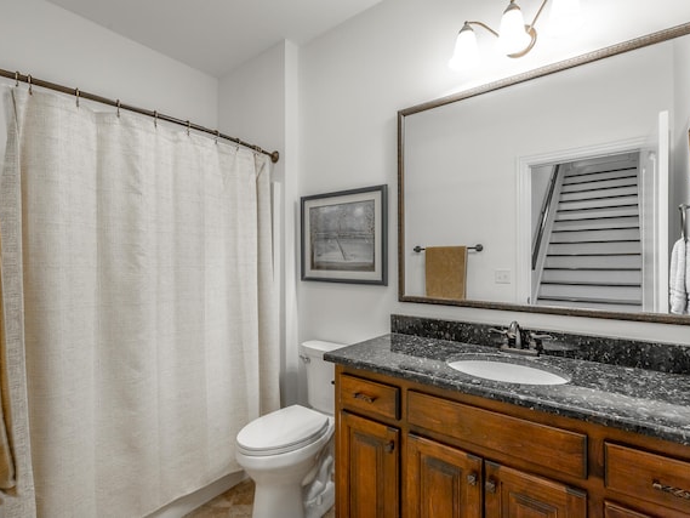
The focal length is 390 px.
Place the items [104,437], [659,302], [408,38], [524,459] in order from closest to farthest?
[524,459] → [659,302] → [104,437] → [408,38]

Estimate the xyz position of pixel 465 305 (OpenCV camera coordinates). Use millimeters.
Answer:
(534, 205, 1751)

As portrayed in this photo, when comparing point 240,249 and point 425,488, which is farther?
point 240,249

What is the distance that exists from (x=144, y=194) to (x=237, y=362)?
98 cm

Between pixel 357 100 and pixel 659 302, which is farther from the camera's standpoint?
pixel 357 100

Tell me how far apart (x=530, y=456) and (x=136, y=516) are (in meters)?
1.66

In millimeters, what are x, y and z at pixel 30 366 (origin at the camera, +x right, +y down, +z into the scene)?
(-1159, 398, 1409)

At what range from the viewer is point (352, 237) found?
2144mm

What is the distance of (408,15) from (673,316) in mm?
1703

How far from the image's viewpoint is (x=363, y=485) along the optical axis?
147 cm

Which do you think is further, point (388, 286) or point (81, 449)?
point (388, 286)

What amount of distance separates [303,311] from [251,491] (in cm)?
104

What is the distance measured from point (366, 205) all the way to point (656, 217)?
1.20m

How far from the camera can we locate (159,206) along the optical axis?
1.79 m

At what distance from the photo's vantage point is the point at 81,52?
2077 mm

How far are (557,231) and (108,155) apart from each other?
186cm

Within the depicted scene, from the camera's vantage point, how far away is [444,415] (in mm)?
1270

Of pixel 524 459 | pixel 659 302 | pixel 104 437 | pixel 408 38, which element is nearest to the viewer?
pixel 524 459

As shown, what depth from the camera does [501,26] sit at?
152cm

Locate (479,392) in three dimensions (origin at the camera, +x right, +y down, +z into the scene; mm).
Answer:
(400, 398, 1172)

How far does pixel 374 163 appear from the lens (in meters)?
2.06

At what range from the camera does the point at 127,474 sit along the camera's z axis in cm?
168

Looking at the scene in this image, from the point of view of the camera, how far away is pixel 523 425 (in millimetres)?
1125
